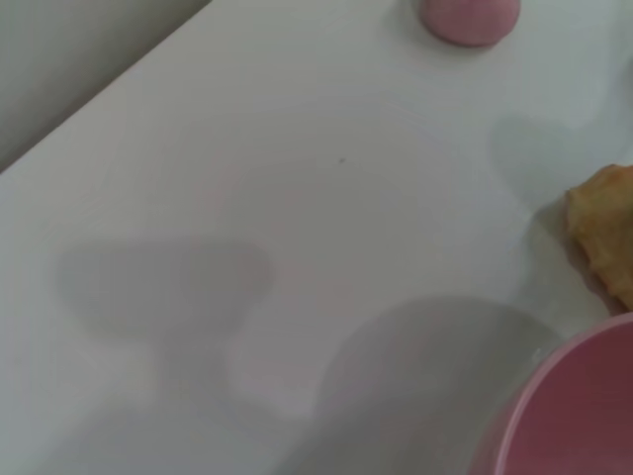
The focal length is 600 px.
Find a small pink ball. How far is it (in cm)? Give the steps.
Position in the image: (468, 21)
Edge pixels: (422, 23), (515, 23)
Size in the image = 515 − 422 = 93 px
Real size ≈ 5.6 cm
Depth = focal length × real size ÷ size in the image = 600 × 5.6 ÷ 93 = 36.1 cm
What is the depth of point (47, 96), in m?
0.36
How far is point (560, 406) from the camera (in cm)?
25.4
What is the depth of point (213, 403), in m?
0.29
